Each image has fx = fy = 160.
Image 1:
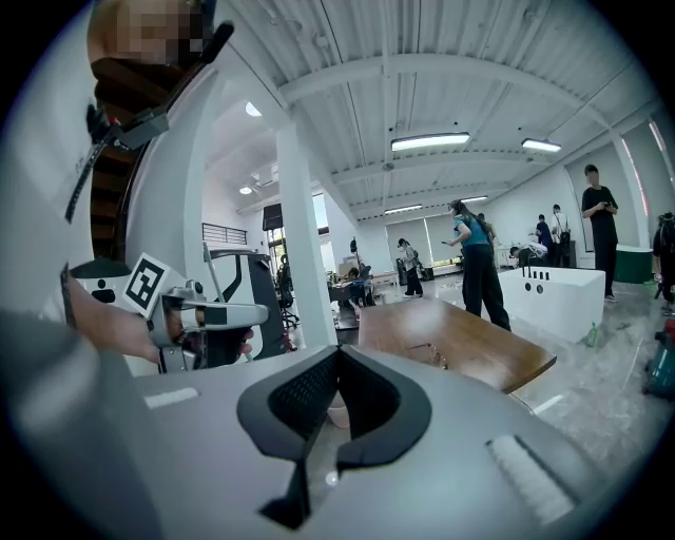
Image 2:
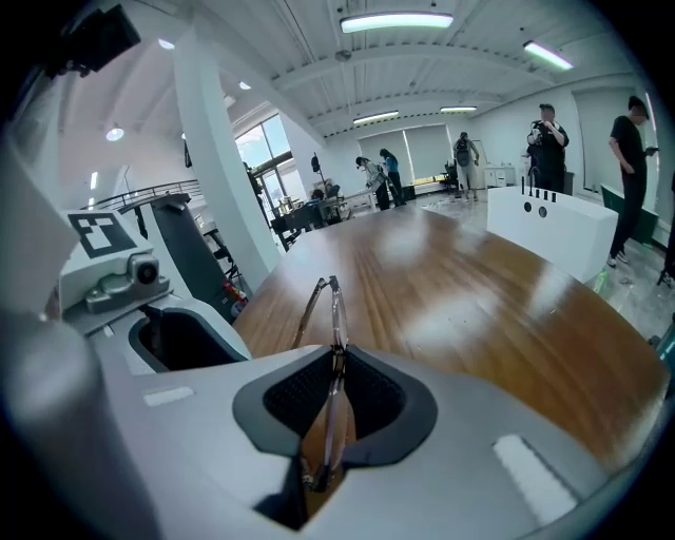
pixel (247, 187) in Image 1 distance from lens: 18.7ft
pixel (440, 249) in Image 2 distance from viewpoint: 1.0ft
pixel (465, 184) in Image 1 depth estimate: 11.3ft
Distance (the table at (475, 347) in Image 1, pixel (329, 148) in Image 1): 9.1ft
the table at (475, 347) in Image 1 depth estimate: 1.4ft
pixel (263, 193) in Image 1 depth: 19.7ft
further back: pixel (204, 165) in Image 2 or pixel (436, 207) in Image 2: pixel (436, 207) in Image 2
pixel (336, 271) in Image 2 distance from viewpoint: 1.2ft
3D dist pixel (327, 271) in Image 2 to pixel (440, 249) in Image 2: 0.8ft
